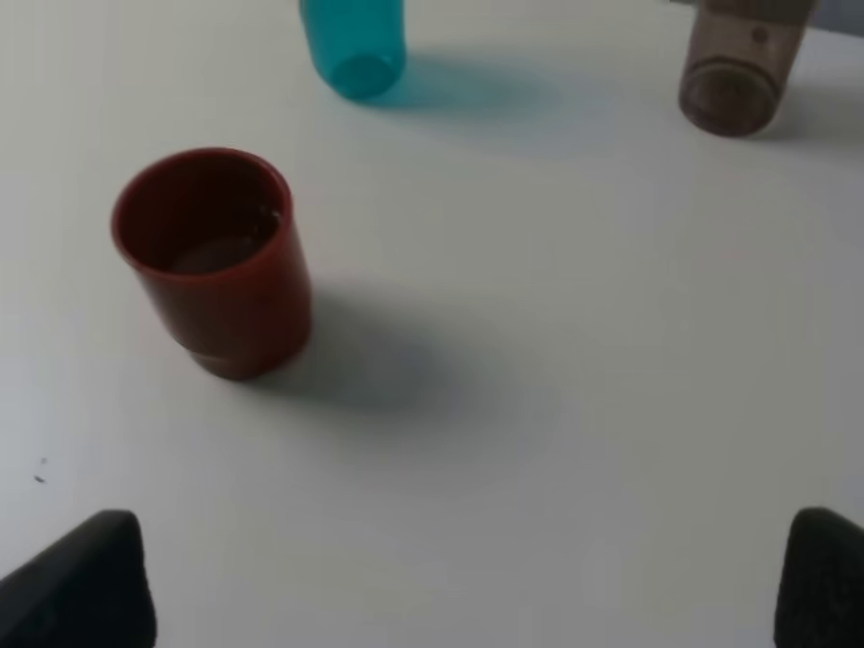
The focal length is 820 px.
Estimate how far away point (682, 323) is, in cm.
43.8
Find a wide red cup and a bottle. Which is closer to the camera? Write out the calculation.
Wide red cup: pixel (203, 223), depth: about 40.7 cm
Bottle: pixel (355, 37), depth: about 50.4 cm
Depths: 40.7 < 50.4
Closer: wide red cup
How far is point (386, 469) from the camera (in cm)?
38.7
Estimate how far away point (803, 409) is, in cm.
40.7
